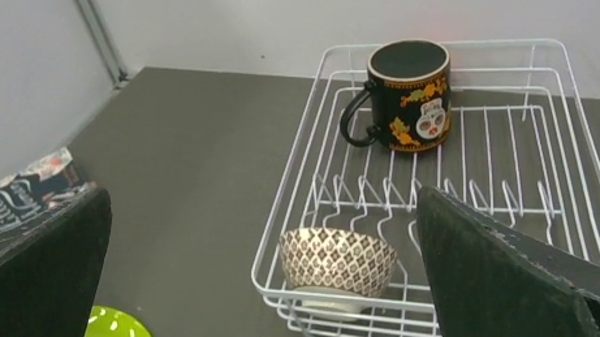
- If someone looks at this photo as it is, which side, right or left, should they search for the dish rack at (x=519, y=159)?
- Right.
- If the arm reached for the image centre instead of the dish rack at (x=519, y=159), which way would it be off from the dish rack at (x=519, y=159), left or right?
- Left.
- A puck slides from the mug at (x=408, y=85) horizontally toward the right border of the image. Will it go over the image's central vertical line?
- No.
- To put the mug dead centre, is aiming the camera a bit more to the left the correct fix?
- No.
